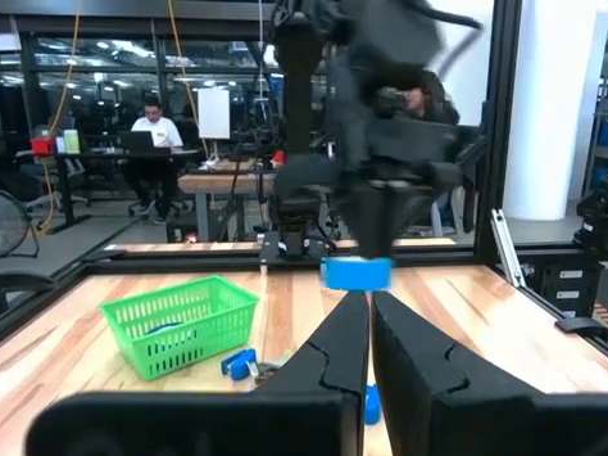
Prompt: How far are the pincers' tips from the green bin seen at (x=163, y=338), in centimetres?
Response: 37.9

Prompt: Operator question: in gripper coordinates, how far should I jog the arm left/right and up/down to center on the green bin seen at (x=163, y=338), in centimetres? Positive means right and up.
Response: (-18.6, -19.1)

